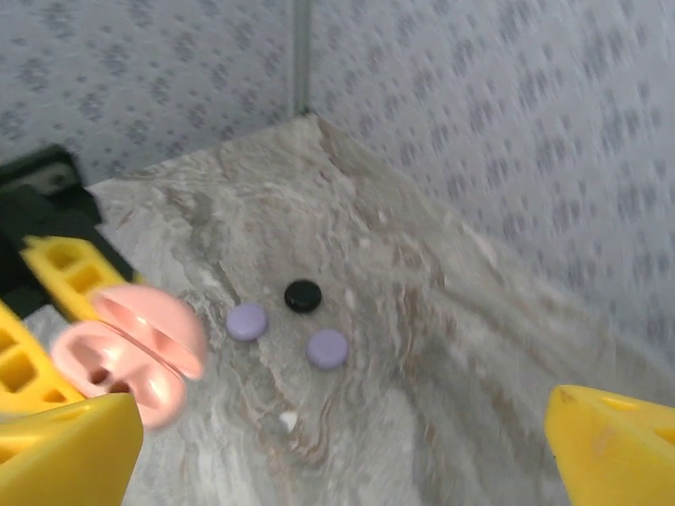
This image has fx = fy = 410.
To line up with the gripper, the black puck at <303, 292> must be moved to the right in this image.
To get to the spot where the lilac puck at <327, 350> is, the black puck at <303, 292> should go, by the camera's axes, 3.3 cm to the right, 6.3 cm down and 5.6 cm back.
